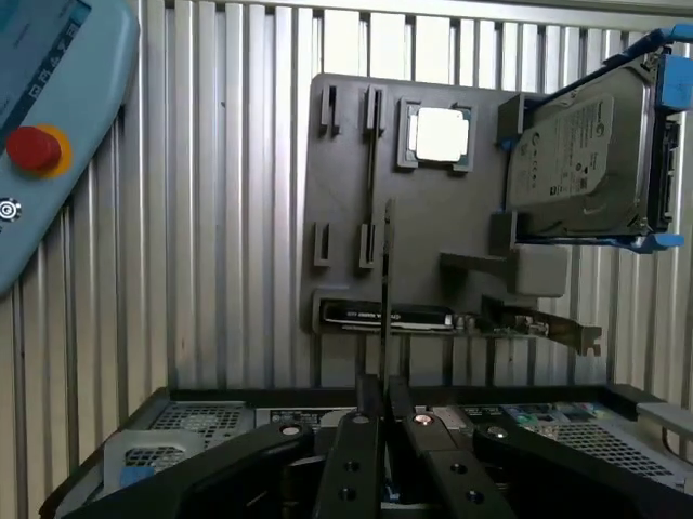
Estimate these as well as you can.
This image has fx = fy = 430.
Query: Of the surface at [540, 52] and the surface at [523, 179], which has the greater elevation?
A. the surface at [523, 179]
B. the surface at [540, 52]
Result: A
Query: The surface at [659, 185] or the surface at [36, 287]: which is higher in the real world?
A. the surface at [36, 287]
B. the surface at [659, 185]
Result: B
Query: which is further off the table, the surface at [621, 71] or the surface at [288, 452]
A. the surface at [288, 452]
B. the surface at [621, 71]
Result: A
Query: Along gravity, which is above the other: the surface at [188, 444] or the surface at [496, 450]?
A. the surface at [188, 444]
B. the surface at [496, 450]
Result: B
